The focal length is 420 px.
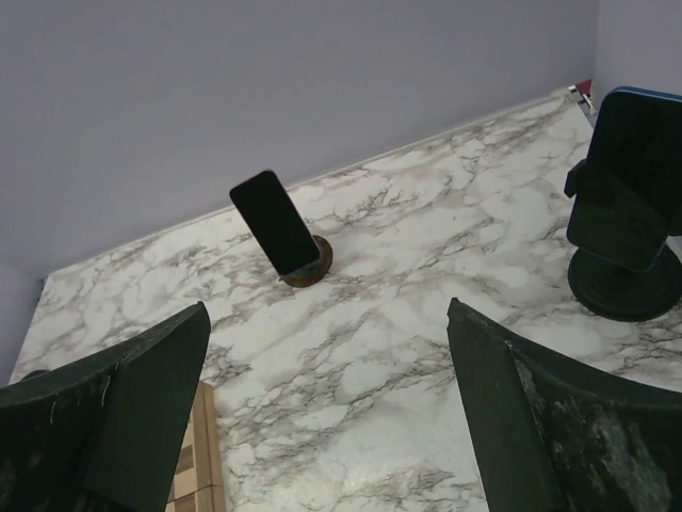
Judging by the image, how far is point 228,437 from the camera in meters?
0.569

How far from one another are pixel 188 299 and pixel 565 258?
594mm

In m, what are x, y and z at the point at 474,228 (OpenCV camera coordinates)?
(0.184, -0.042, 0.589)

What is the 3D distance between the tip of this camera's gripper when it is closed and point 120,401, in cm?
7.3

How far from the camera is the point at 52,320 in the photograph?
848 millimetres

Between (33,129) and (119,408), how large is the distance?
744 mm

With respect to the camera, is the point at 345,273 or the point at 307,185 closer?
the point at 345,273

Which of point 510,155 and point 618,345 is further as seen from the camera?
point 510,155

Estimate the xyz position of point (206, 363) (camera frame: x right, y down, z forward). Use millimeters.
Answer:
(-214, 163, 647)

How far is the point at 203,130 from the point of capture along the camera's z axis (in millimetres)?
675

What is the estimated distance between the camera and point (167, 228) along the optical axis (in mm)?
856

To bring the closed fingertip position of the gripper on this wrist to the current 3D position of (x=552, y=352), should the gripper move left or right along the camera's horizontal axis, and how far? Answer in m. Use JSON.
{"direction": "right", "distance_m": 0.054}

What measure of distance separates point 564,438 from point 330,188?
2.259 ft

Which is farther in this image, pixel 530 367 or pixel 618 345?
pixel 618 345

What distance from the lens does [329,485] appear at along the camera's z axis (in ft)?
1.606

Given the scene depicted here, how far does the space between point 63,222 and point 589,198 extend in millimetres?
897

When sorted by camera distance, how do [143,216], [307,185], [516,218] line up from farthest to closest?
[143,216] > [307,185] > [516,218]

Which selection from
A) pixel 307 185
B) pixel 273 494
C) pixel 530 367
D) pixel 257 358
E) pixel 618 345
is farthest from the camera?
pixel 307 185

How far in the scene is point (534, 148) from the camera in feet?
2.032

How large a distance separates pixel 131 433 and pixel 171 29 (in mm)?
587

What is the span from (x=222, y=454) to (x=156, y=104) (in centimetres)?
51.7

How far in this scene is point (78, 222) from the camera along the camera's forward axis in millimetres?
824

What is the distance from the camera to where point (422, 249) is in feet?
1.985

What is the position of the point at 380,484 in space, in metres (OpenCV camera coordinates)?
(0.042, 0.256, 0.470)

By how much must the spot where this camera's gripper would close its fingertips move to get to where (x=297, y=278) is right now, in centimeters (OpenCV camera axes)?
(-6.5, 1.2, 49.7)

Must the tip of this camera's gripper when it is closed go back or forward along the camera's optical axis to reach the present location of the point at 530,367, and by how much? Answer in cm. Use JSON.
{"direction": "back", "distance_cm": 6.3}

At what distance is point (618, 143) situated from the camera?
29.3 cm
